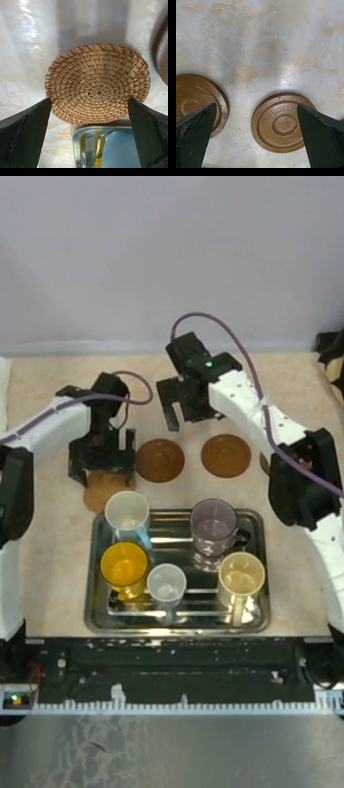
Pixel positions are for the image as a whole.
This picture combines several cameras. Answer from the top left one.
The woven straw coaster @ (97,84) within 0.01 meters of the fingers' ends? no
